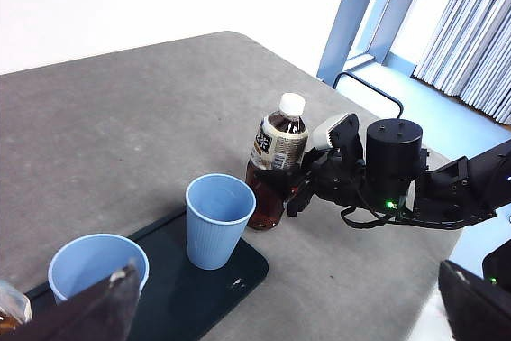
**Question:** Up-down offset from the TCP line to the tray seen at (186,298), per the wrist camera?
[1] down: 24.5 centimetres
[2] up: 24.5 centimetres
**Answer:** [1]

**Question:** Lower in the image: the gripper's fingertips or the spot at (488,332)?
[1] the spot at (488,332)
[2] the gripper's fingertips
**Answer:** [1]

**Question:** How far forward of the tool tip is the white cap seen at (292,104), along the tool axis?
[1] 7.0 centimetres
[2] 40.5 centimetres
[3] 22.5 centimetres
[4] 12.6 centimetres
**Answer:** [2]

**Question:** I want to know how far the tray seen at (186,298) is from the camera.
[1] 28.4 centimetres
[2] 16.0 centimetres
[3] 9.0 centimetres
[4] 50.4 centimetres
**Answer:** [4]

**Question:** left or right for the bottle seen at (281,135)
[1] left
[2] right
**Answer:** [1]

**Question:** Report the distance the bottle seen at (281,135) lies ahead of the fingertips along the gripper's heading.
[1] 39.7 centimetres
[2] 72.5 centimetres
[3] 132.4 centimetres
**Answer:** [1]

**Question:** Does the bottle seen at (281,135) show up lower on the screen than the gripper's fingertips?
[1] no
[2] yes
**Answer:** [1]

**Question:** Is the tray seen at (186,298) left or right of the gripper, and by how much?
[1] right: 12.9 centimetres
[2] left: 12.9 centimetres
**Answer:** [2]

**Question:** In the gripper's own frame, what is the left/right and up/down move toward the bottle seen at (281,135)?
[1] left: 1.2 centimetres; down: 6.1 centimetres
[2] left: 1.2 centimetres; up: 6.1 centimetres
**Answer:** [1]

